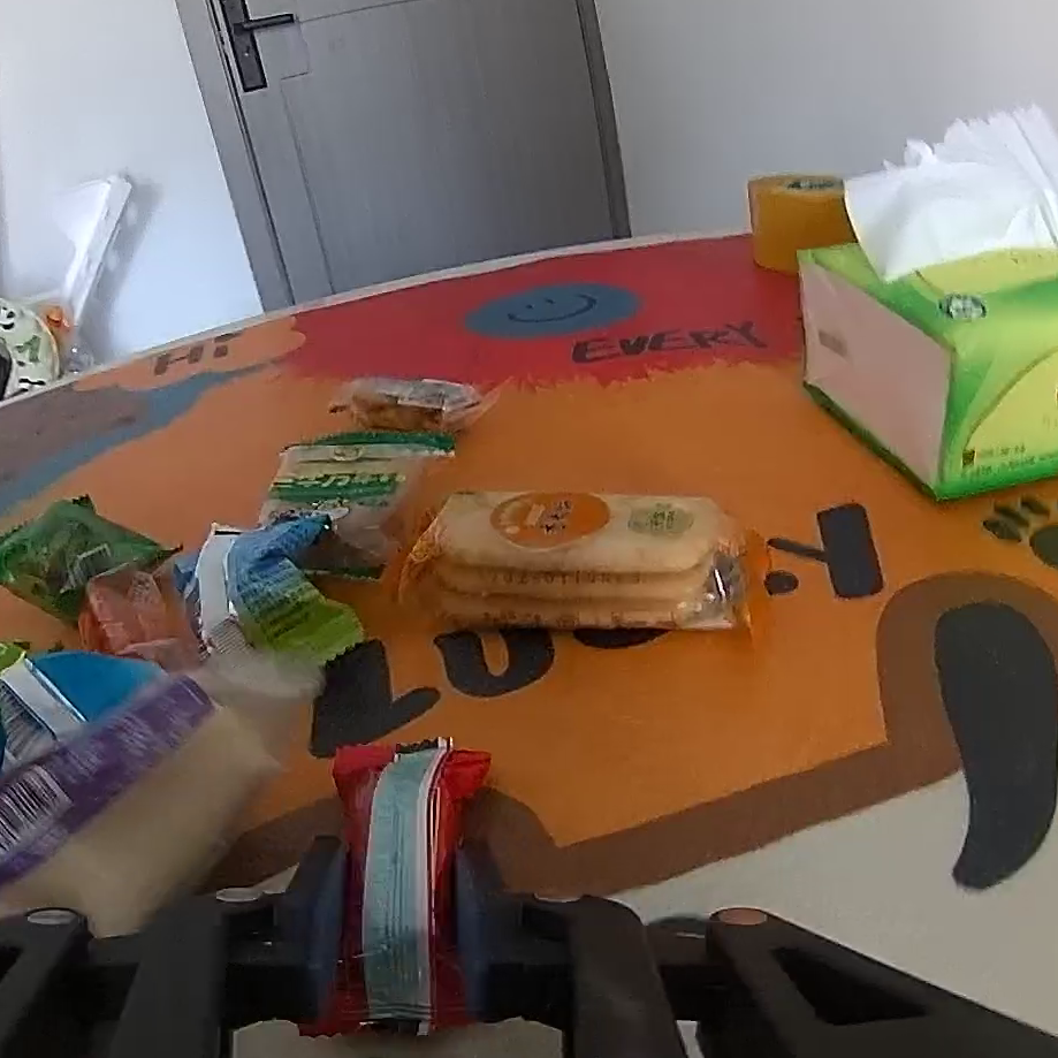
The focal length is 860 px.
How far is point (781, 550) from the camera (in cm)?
23.0
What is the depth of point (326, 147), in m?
1.603
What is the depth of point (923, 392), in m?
0.216
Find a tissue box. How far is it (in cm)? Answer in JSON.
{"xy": [996, 379], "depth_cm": 19.9}
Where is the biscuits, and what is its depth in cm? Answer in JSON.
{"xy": [576, 575], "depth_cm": 20.9}
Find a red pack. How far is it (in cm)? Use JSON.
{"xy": [403, 874], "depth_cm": 12.1}
